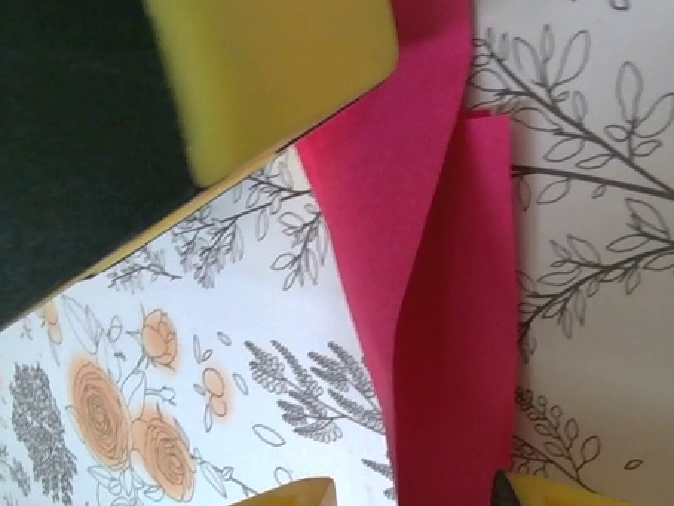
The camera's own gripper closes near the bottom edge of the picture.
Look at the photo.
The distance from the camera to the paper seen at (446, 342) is 103 mm.
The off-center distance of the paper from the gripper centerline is 5 mm to the right.
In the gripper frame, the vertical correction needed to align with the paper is 18 mm up.
